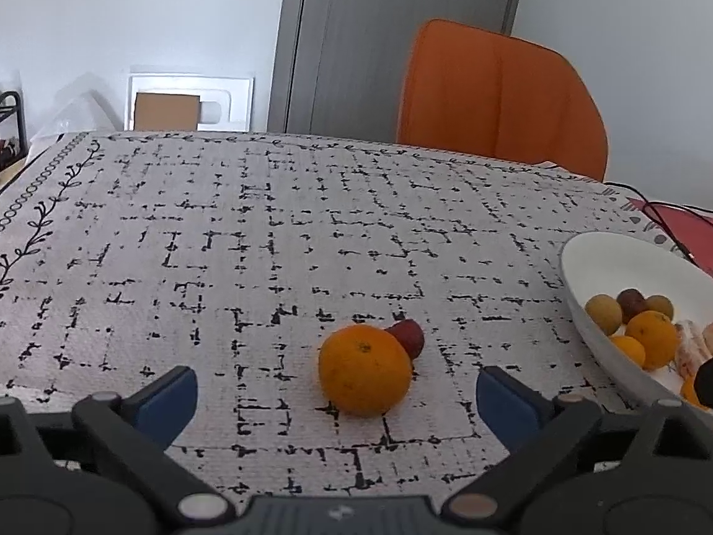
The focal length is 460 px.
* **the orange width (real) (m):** 0.041
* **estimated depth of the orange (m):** 0.190
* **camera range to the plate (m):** 0.292
